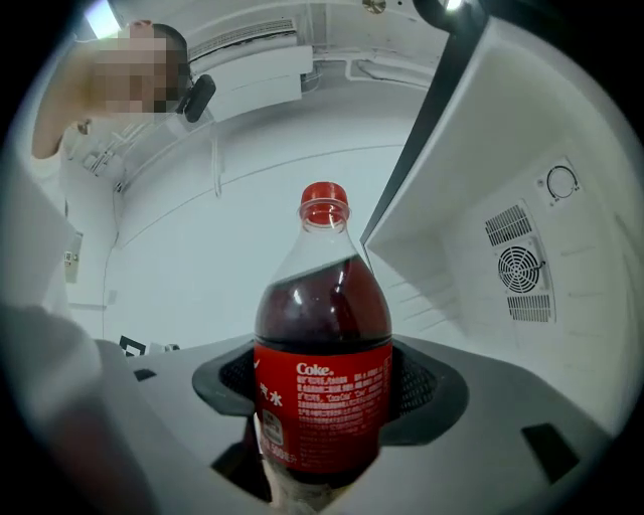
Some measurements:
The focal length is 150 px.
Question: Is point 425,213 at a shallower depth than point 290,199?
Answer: Yes

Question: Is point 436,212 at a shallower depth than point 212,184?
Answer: Yes

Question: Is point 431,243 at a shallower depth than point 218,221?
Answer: Yes

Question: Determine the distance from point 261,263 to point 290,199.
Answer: 18.6in

